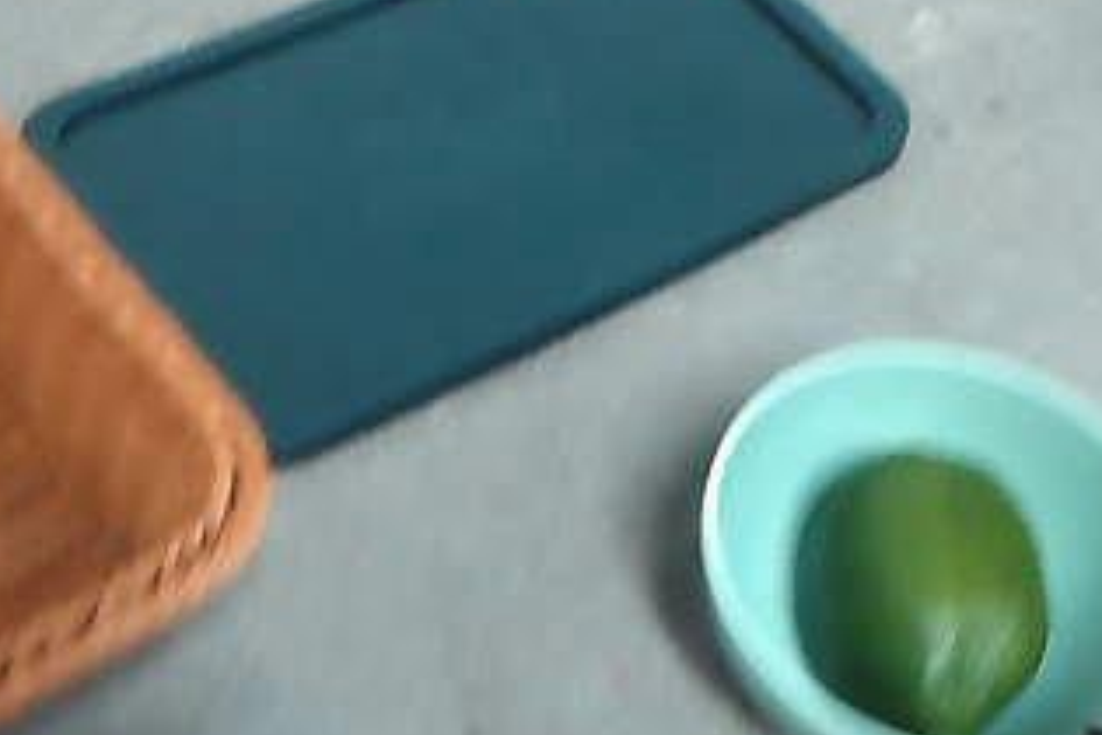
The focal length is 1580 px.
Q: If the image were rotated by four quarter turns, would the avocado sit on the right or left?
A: Right.
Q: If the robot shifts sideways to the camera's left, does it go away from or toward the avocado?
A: Away from.
